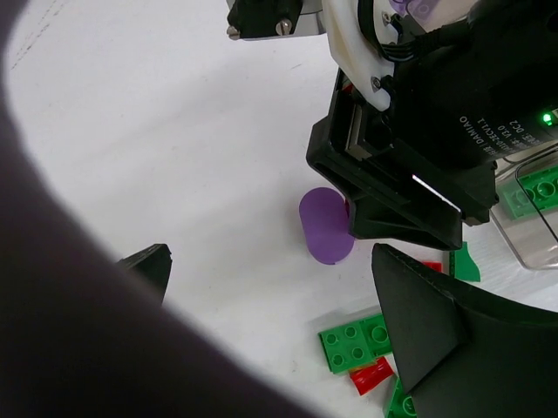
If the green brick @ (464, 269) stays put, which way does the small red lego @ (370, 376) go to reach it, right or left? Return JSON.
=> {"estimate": "right"}
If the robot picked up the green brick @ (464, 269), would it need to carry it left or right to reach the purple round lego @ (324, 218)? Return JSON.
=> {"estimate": "left"}
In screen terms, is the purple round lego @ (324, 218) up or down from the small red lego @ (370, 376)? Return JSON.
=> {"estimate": "up"}
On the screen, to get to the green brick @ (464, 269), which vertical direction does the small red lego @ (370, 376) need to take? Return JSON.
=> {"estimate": "up"}
